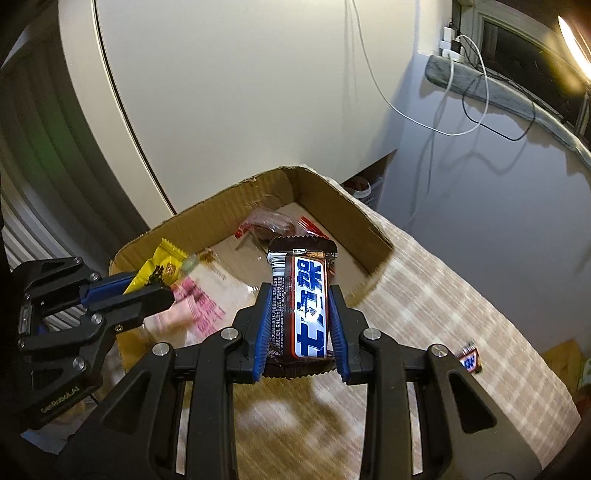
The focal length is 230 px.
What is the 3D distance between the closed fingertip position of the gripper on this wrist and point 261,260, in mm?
134

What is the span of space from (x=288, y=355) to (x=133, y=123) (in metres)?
0.26

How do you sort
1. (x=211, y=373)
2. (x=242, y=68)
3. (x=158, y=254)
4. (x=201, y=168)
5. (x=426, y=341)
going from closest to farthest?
(x=211, y=373) < (x=158, y=254) < (x=426, y=341) < (x=242, y=68) < (x=201, y=168)

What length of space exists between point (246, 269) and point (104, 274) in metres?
0.38

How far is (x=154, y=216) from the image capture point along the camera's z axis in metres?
0.26

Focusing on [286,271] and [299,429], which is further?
[299,429]

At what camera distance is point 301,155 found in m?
0.39

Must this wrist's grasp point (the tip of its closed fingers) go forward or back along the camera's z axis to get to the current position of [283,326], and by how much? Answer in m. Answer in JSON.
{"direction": "back", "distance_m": 0.029}

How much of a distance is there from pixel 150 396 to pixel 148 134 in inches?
10.01

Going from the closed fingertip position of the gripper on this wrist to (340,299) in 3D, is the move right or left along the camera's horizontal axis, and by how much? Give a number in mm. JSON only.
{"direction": "right", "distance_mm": 19}

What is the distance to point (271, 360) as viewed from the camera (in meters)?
0.10

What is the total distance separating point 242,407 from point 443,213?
2.359ft

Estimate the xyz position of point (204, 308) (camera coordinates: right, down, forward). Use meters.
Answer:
(-0.081, 0.065, 0.180)

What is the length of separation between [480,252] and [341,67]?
0.65 meters

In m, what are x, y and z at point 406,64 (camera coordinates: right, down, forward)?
(0.274, -0.423, 0.403)

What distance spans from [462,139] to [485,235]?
0.956 feet

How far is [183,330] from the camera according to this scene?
0.17 m

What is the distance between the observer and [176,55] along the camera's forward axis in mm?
160

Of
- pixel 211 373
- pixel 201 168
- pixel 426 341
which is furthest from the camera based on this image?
pixel 201 168

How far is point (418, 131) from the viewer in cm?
53.8

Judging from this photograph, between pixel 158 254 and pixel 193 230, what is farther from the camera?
pixel 193 230

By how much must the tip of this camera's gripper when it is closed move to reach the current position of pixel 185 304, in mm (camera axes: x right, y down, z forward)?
(-103, 28, 53)

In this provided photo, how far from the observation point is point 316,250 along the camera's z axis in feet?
0.41

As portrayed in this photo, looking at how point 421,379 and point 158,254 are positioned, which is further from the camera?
point 158,254

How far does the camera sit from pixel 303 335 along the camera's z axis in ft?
0.32

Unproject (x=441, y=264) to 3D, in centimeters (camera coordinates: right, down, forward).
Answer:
(17.7, 3.8, 23.9)

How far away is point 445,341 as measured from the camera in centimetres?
18.0
